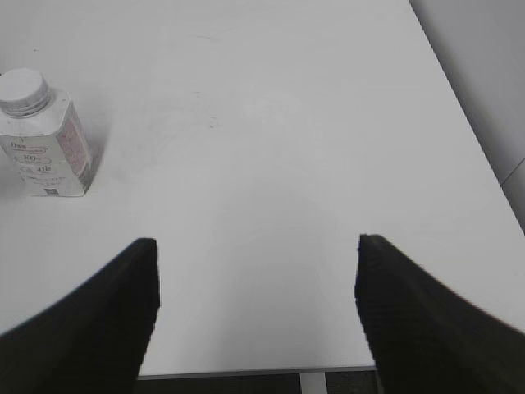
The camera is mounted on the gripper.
Does the cap lie on the left-hand or right-hand side of the gripper?
Answer:
left
Does the bottle lie on the left-hand or right-hand side of the gripper?
Answer:
left
How far does the hand need to go straight ahead to be even with the bottle in millimetres? Roughly is fine.
Answer:
226 mm
